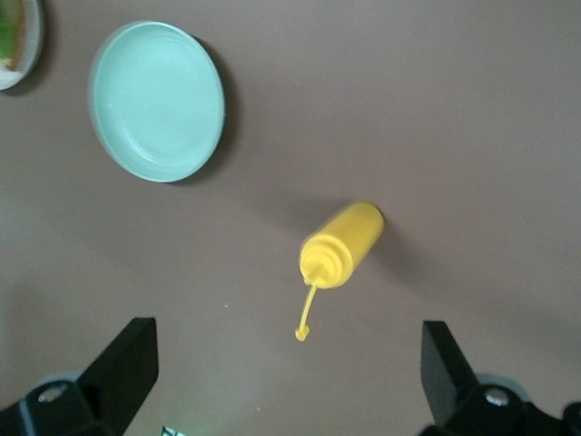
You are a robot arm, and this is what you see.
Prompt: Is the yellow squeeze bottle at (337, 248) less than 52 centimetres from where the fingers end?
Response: Yes.

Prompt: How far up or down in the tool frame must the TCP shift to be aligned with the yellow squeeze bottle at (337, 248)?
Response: Down 3.6 centimetres.

